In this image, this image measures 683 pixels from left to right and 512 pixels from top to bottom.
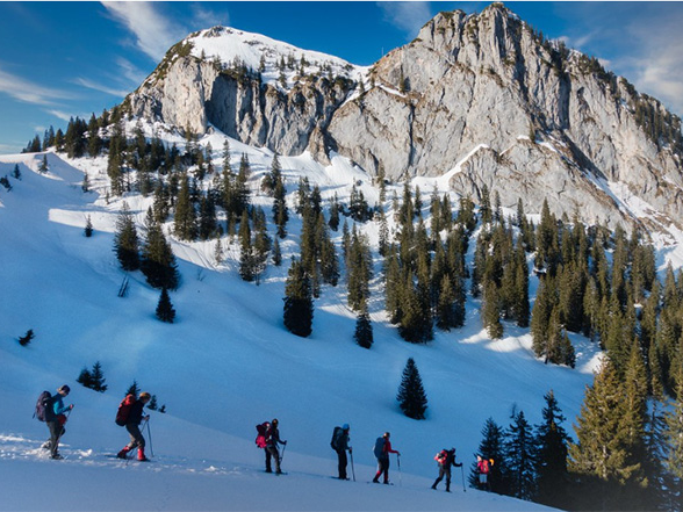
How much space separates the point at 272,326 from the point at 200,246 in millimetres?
31175

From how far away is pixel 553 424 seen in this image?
70.5 feet

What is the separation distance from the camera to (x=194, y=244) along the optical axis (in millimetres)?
73424

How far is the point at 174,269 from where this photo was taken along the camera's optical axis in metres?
53.5

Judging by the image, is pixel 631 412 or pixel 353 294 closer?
pixel 631 412

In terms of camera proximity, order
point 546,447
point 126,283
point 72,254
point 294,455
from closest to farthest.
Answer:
point 294,455 → point 546,447 → point 126,283 → point 72,254

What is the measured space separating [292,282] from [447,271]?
1308 inches

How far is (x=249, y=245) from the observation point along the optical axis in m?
68.0

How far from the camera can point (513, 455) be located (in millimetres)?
22637

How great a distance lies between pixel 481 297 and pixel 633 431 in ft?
183

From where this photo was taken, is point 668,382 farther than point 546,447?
Yes

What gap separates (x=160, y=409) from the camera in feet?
82.1

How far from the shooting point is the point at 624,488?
706 inches

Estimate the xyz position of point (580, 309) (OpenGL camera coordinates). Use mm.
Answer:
(41332, -9313, -66828)

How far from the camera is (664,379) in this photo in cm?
5026

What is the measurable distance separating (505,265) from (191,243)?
2485 inches

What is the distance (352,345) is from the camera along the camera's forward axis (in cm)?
5015

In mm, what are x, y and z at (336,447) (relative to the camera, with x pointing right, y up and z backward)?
(-167, -5894, -11831)

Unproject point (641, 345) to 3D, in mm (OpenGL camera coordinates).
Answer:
(43683, -13066, -56139)

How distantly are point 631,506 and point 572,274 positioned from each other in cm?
6084

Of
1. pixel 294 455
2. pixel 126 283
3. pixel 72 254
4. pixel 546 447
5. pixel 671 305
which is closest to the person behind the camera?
pixel 294 455

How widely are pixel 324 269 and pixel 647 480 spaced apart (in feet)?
187

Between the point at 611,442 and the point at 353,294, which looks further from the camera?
the point at 353,294
